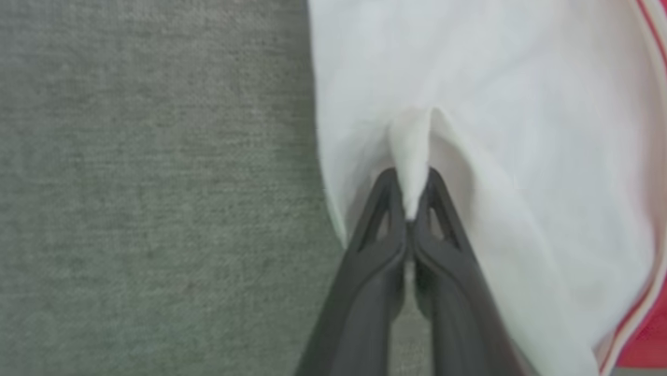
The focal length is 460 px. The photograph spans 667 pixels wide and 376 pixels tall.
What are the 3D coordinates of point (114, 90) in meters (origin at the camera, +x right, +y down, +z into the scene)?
(-0.041, -0.019, 0.090)

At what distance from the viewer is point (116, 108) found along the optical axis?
0.091m

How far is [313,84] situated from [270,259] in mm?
40

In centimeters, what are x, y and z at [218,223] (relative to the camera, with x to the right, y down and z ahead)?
(-2.4, 0.7, 10.1)

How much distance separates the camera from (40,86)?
0.087m

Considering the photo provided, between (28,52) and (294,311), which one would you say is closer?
(28,52)

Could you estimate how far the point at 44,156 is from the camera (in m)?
0.090

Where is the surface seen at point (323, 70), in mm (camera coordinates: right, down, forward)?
(-2, -24, 94)

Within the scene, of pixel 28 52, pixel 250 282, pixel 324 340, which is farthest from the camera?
pixel 250 282

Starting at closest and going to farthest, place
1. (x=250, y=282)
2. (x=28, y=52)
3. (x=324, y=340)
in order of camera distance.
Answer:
(x=324, y=340)
(x=28, y=52)
(x=250, y=282)

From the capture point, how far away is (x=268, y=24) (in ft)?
0.307

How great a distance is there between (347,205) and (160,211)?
3.8cm

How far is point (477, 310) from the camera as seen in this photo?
0.067 meters

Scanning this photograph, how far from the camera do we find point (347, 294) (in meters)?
0.071

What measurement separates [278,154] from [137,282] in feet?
0.125

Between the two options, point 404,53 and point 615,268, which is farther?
point 615,268

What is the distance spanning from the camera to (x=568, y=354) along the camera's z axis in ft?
0.365

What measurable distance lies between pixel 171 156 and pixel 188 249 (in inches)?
0.78

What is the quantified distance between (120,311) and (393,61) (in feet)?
0.254

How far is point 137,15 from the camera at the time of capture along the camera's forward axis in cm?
8.8

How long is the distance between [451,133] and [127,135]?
6.5cm

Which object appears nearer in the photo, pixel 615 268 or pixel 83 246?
pixel 83 246

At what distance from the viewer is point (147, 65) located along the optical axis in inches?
3.56
